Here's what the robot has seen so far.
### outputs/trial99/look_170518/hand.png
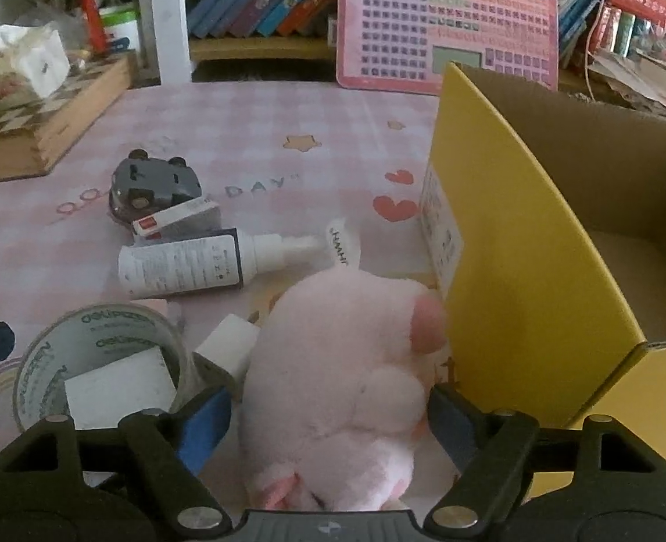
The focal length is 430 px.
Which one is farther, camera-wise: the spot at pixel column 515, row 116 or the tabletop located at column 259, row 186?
The tabletop located at column 259, row 186 is deeper.
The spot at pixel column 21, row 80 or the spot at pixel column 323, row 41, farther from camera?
My answer is the spot at pixel column 323, row 41.
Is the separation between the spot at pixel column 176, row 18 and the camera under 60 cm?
Yes
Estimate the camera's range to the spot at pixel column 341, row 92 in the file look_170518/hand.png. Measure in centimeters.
Somewhere near 50.4 cm.
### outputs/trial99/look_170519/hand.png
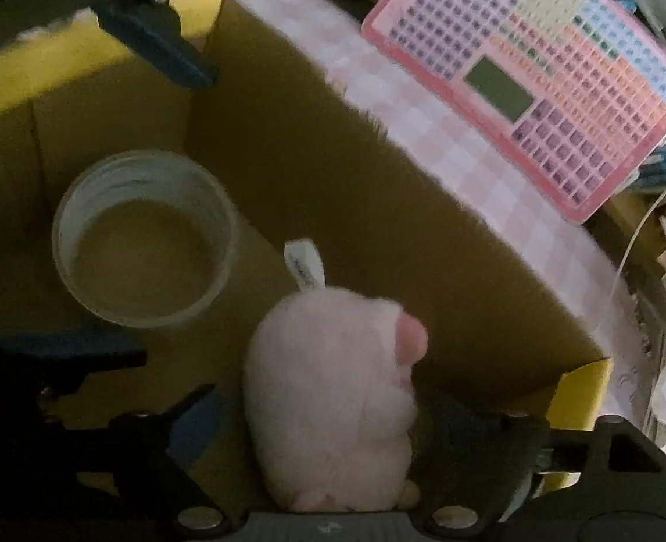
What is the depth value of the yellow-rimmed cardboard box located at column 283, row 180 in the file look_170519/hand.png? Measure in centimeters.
Looks like 21.1 cm.
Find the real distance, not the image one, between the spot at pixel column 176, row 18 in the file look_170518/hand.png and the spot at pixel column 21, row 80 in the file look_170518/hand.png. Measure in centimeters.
Estimated: 21.4 cm.
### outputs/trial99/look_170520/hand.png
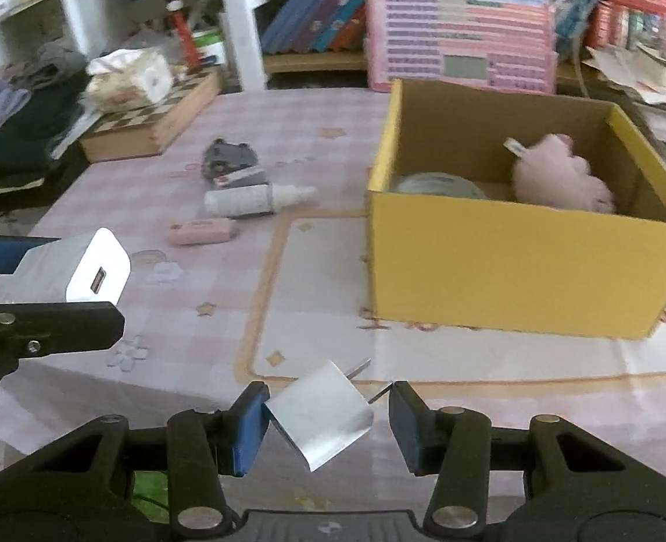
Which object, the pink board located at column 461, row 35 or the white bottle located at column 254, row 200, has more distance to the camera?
That's the pink board.
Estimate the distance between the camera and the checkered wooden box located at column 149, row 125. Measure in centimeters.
About 56.7 cm.
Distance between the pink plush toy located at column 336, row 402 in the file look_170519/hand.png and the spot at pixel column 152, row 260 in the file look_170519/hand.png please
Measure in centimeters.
roughly 12.8 cm
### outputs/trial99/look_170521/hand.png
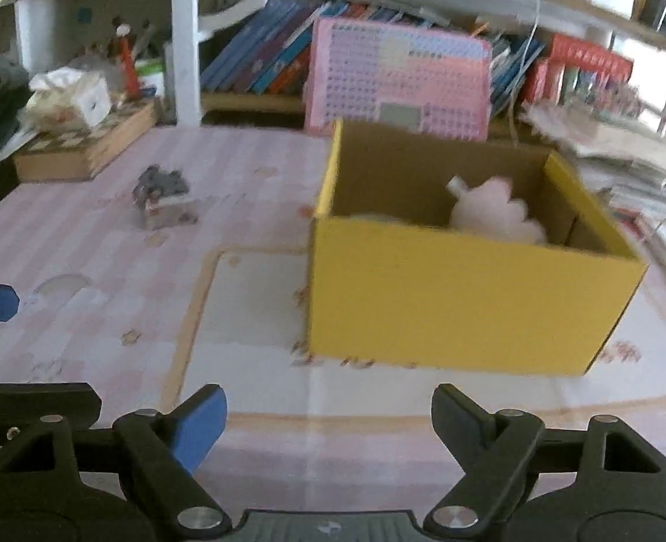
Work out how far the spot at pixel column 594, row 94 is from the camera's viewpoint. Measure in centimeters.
Roughly 72.2 cm from the viewpoint.
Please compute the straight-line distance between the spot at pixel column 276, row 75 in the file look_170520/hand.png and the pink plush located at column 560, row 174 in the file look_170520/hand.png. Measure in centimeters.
roughly 60.5 cm
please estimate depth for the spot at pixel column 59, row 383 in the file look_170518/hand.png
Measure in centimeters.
I'd estimate 16.7 cm.
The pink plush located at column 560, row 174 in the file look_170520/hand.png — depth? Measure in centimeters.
It's 36.0 cm away.
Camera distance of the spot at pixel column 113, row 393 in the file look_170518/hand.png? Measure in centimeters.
I'd say 16.6 cm.
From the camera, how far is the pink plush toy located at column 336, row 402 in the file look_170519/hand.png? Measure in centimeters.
About 15.0 cm.
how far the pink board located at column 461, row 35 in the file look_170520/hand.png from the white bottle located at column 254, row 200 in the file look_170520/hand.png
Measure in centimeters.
Around 47.5 cm.
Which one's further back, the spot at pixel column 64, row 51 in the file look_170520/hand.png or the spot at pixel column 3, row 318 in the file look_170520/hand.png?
The spot at pixel column 64, row 51 in the file look_170520/hand.png is farther.
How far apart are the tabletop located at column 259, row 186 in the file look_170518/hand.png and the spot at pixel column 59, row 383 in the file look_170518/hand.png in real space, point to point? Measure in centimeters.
About 21.7 cm apart.
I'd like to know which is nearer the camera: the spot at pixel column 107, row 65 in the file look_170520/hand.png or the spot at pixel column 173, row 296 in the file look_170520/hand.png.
I'd say the spot at pixel column 173, row 296 in the file look_170520/hand.png.
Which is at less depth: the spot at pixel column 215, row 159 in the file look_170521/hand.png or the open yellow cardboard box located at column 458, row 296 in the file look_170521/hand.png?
The open yellow cardboard box located at column 458, row 296 in the file look_170521/hand.png is closer to the camera.
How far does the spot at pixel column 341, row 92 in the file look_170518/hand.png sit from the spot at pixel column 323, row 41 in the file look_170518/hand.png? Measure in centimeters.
Just about 11.9 cm.
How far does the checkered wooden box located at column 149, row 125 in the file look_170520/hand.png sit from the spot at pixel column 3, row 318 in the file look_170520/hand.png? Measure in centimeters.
About 53.9 cm apart.
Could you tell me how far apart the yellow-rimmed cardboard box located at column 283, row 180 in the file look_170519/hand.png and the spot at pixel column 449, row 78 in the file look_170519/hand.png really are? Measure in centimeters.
Around 28.9 cm.
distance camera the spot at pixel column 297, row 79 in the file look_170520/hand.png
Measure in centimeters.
77.5 cm.
